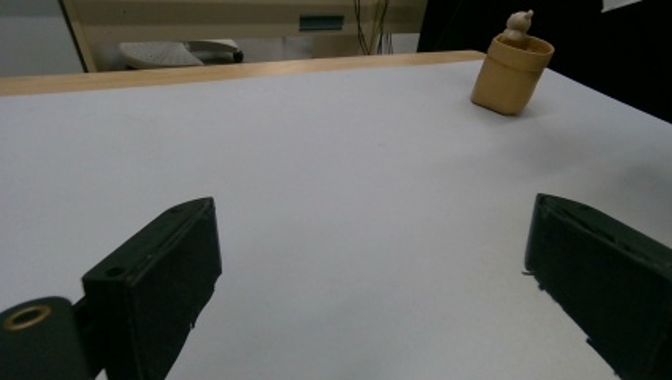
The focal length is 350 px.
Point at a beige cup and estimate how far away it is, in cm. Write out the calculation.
Pixel: (511, 75)
Opposite edges: (486, 60), (534, 84)
Apparent span = √((534 - 486)² + (84 - 60)²) = 54 px
Actual span ≈ 6.1 cm
Depth = focal length × actual span / apparent span = 350 × 6.1 / 54 = 39.5 cm
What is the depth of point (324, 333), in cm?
18.1
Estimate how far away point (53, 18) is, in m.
1.04
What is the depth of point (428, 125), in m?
0.37
